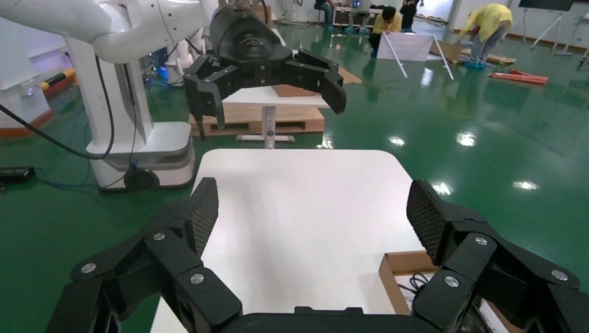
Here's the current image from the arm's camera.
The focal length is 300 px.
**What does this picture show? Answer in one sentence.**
A black gripper reaches over a white tabletop with an open cardboard box on it, while another robot arm and some people can be seen farther back in a large indoor space.

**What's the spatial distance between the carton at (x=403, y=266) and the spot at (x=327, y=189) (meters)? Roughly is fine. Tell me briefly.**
roughly 0.3 m

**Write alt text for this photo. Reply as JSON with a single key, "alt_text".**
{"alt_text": "View between black gripper fingers of a white table on a shiny green floor, with a white robot arm and people in the background."}

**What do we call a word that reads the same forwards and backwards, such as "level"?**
It is called a palindrome.

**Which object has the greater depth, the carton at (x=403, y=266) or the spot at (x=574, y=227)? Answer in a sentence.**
The spot at (x=574, y=227) is the more distant one.

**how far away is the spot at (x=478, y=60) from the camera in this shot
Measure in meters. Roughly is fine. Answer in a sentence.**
It's roughly 4.8 m from the lens.

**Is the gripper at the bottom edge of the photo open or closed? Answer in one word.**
Open

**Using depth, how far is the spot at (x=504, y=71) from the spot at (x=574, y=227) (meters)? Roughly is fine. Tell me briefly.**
Estimated: 3.6 m.

